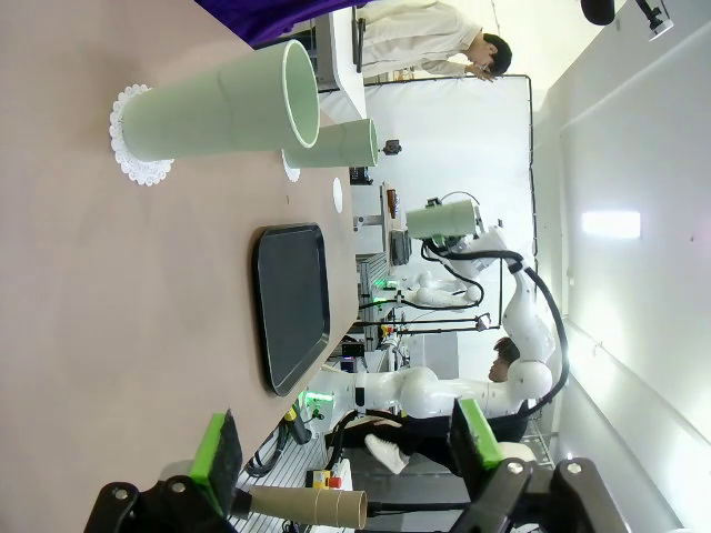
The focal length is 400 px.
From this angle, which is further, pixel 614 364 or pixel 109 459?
pixel 614 364

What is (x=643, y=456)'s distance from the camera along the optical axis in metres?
2.052

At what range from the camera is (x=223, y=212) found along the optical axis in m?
0.478

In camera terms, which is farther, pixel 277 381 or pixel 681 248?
pixel 681 248

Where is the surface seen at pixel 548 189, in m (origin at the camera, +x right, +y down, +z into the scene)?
(2.032, -0.862, 3.738)

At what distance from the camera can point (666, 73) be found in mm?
1669

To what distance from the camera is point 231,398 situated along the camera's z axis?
47.0 centimetres

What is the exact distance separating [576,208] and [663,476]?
2.577m

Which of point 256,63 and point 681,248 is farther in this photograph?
point 681,248

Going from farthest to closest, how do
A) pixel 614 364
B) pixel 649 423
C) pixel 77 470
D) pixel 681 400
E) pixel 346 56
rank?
pixel 614 364, pixel 649 423, pixel 681 400, pixel 346 56, pixel 77 470

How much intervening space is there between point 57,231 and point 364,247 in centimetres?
290.7

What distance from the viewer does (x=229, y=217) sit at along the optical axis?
1.620ft

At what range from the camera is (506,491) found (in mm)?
77

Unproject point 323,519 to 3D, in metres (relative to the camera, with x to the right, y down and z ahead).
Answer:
(-0.053, 0.492, 0.703)

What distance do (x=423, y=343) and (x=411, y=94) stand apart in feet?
7.330

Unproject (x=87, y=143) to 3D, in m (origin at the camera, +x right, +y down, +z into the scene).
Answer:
(-0.204, -0.101, 0.255)

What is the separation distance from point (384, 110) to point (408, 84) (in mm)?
333

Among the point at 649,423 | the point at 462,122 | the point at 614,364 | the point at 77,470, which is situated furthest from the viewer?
the point at 462,122

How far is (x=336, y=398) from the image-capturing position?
112.0 centimetres

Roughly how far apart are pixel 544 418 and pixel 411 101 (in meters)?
3.706

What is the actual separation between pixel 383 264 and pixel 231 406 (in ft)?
7.337

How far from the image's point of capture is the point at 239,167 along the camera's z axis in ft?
1.709

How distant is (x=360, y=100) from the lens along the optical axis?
164.2cm
